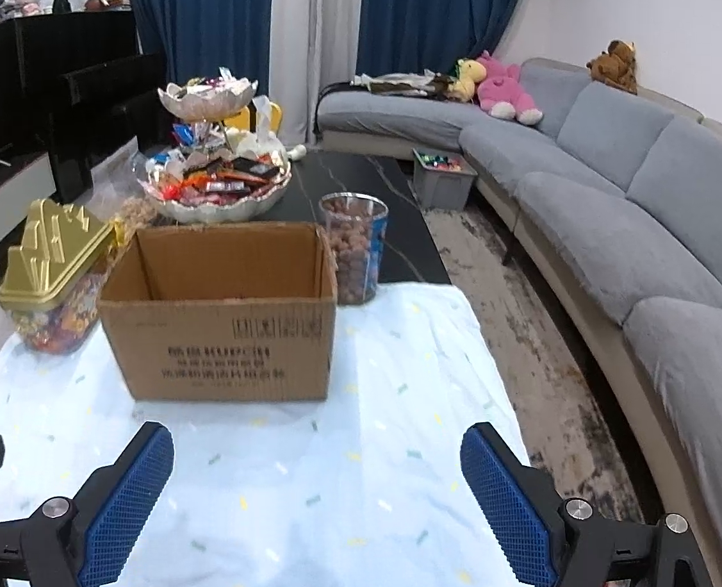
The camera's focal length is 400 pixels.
### Depth comparison between point (x=349, y=49) and the gold lid at (x=56, y=282): which is farther?
a: point (x=349, y=49)
b: the gold lid at (x=56, y=282)
a

### Looking at this photo, what's the depth of the open cardboard box at (x=222, y=320)?
a: 341 mm
b: 208 mm
c: 127 mm
d: 558 mm
a

### Find the distance between the light blue cloth at (x=312, y=487) and the camera.
a: 607 mm
b: 204 mm
c: 118 mm
d: 352 mm
d

### For the grey bin at (x=443, y=179) and the dark coffee table at (x=408, y=231), whose distance to the camera is larger?
a: the grey bin
b: the dark coffee table
a

### I want to know how far point (x=199, y=63) is from the camera.
a: 4668 mm
b: 6862 mm
c: 3176 mm
d: 2160 mm
d

### Is the two-tier shell tray at (x=219, y=179) set back farther from the camera than point (x=228, y=366)?
a: No
b: Yes
b

### Estimate depth: point (x=405, y=38).
a: 2300 mm
b: 4636 mm
a

### Depth reading at point (x=385, y=459)?
a: 86 mm
b: 142 mm
c: 234 mm
d: 387 mm
d

